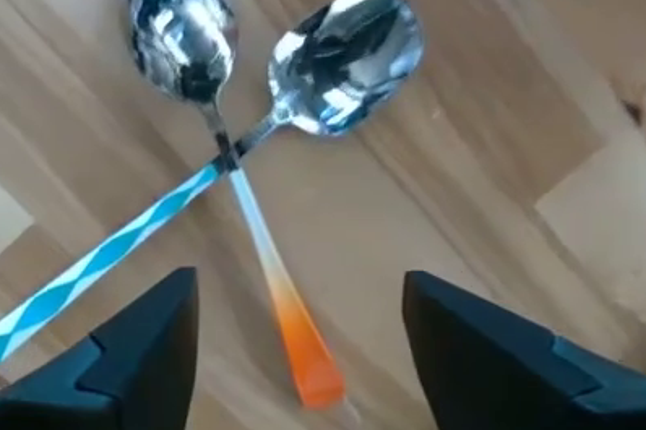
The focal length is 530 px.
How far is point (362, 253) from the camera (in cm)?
18.4
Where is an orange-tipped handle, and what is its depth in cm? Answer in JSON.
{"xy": [314, 369], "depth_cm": 18.9}
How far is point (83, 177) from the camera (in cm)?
17.6
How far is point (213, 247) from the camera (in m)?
0.181
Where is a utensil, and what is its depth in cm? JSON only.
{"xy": [346, 55], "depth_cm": 16.0}
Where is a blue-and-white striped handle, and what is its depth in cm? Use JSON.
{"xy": [25, 320], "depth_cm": 17.4}
